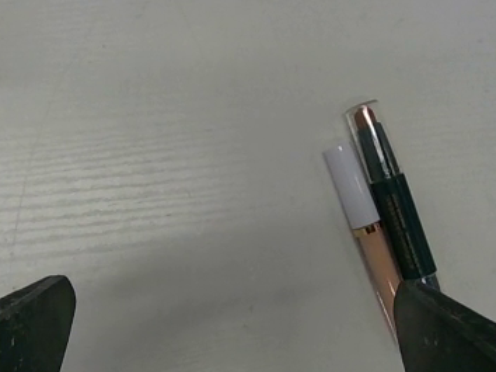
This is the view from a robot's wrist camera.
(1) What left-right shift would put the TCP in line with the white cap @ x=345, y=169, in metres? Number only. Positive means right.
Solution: 0.048
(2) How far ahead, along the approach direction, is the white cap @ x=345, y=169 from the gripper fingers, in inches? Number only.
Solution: 4.0
